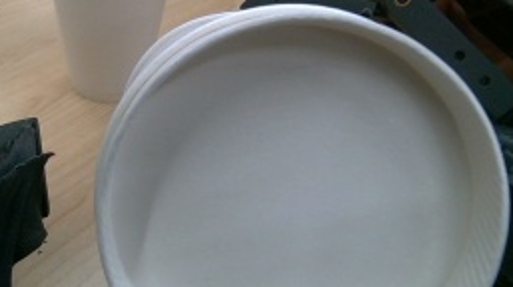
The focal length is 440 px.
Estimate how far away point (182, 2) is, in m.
0.475
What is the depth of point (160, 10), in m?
0.298
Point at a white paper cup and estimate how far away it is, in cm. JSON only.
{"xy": [364, 264], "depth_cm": 9.0}
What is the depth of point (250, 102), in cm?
6.9
